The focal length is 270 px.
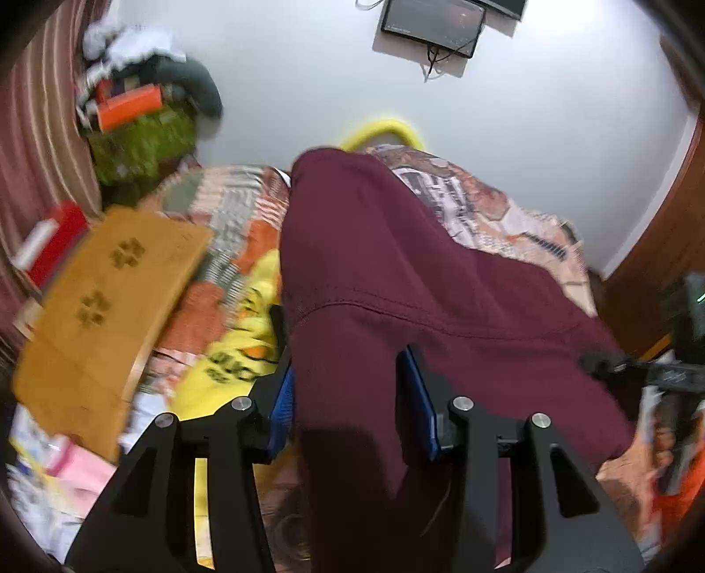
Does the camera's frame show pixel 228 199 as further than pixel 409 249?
Yes

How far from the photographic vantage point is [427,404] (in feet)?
0.246

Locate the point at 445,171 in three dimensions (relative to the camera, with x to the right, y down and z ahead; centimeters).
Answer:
(21.0, -26.0, 55.9)

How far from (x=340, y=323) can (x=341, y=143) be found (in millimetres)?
1289

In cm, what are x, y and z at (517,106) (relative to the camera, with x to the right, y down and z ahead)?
(79.2, -85.6, 91.3)

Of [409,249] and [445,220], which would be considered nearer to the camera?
[409,249]

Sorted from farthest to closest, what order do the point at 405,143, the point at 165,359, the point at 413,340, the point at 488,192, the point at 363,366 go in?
the point at 405,143 > the point at 488,192 > the point at 165,359 > the point at 413,340 > the point at 363,366

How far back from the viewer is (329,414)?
8.7 centimetres

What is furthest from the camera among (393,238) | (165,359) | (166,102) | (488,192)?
(166,102)

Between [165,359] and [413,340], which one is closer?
[413,340]

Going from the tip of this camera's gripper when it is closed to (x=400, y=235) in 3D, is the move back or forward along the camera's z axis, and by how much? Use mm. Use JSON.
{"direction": "forward", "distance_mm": 23}

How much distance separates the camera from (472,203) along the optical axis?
562 millimetres

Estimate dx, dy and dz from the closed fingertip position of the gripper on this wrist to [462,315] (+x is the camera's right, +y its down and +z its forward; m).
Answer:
(0.062, -0.017, 0.014)

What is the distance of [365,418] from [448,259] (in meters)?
0.106

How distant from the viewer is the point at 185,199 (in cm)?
63.5

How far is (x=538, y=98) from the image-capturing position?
2.770ft

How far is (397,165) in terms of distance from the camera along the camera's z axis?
50.5cm

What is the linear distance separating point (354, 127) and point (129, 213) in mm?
1028

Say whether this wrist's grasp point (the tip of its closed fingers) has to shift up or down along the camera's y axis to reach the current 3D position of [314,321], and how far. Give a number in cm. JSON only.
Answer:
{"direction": "up", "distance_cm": 2.0}

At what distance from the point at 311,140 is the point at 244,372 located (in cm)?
121.0

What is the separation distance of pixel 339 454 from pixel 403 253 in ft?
0.352

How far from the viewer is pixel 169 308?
14.63 inches

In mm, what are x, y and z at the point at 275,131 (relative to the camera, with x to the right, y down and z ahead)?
(-384, -751, 1134)

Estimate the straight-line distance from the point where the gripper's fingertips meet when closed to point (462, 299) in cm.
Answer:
7.0

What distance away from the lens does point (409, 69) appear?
0.882 meters

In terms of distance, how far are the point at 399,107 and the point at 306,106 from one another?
1.414 feet

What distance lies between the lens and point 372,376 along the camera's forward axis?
98mm
